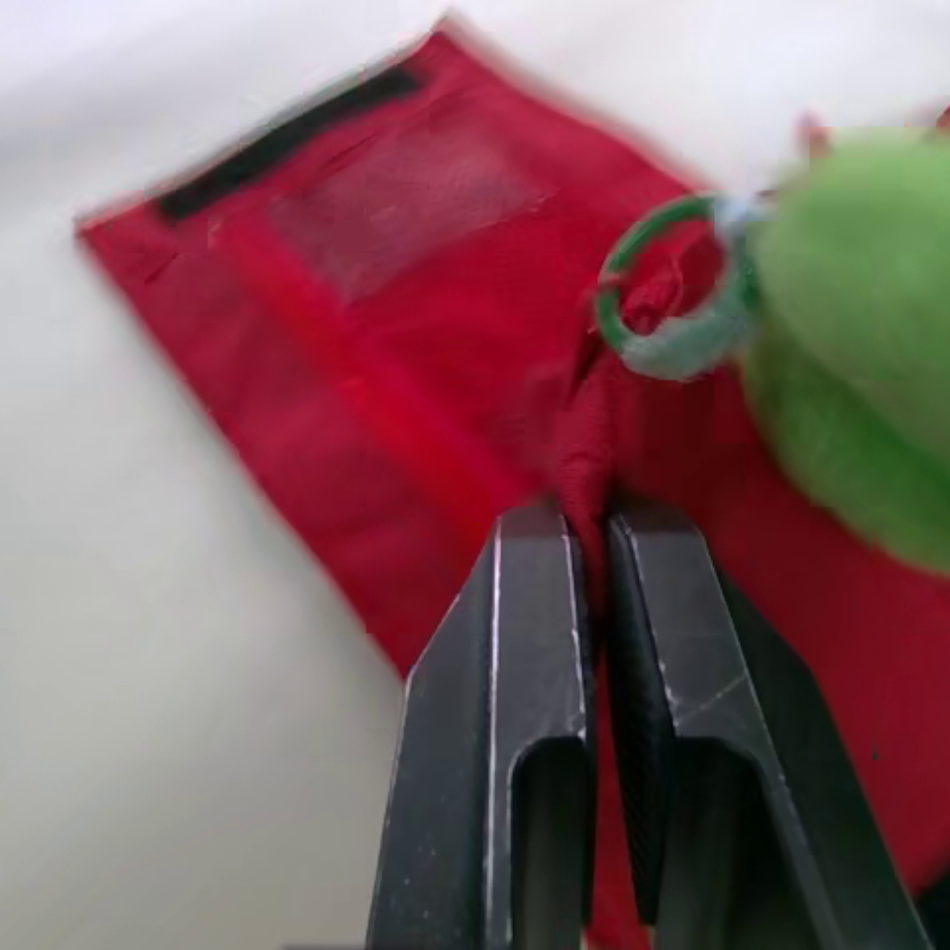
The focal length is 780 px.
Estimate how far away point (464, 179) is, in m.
0.257
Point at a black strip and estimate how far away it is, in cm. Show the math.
Pixel: (394, 84)
Edges: (160, 211), (412, 73)
Size in pixels = sqrt((412 - 160)^2 + (211 - 73)^2) = 287 px
True size: about 11.0 cm
Distance from the camera = focal length * true size / size in pixels = 780 * 11.0 / 287 = 29.9 cm
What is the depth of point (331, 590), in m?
0.181
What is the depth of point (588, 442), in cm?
9.0
